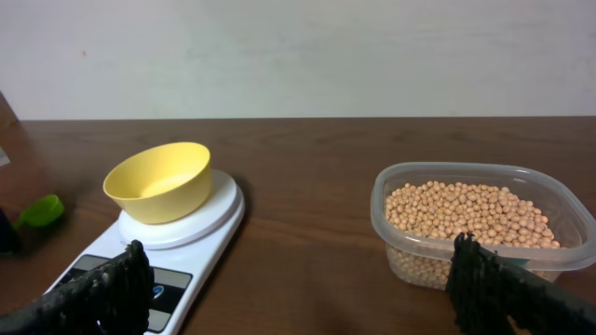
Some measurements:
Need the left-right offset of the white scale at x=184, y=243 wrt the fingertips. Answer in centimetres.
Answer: 11.4 left
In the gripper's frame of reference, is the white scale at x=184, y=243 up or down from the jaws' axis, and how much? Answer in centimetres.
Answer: 12.8 down
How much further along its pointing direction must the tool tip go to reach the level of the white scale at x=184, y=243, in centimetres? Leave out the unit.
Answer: 17.4
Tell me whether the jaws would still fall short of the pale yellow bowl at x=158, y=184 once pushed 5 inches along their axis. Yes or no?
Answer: Yes
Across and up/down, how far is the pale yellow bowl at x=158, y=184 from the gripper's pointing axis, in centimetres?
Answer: 17.4 left / 10.8 down
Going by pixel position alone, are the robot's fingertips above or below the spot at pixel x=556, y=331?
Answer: Above
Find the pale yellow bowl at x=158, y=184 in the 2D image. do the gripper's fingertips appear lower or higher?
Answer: Lower
